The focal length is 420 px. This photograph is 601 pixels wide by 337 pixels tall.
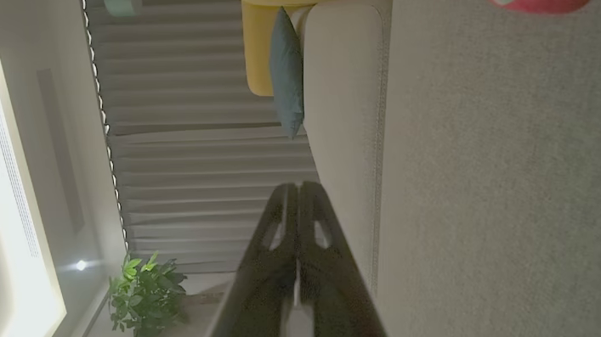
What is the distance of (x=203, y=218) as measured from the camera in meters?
4.293

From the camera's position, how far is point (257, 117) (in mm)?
3939

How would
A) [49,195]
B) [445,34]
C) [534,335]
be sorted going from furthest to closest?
[49,195], [445,34], [534,335]

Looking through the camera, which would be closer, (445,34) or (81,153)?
(445,34)

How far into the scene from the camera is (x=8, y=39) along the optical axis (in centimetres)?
297.0

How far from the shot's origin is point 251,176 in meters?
4.149

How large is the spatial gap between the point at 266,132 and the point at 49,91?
1.907 meters

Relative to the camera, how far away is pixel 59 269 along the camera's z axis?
359.1 centimetres

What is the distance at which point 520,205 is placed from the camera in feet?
0.633

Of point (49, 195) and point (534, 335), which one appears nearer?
point (534, 335)

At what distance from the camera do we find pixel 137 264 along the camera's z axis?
3761mm

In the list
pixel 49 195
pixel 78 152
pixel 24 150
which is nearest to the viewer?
pixel 24 150

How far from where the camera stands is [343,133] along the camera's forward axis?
770 millimetres

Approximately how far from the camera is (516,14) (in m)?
0.189

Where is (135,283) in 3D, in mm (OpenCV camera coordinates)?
(-1423, 991, 3598)

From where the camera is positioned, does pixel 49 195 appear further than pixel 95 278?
No

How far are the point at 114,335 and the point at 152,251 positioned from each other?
0.943 m

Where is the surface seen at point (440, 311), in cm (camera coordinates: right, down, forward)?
(9.4, 9.7, 28.4)

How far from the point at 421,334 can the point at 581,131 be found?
220 mm

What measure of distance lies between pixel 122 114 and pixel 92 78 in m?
0.401

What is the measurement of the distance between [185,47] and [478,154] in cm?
377.1

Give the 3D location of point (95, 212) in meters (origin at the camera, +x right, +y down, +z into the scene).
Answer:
(-2.053, 0.443, 4.164)

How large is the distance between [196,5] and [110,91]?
1.115 metres
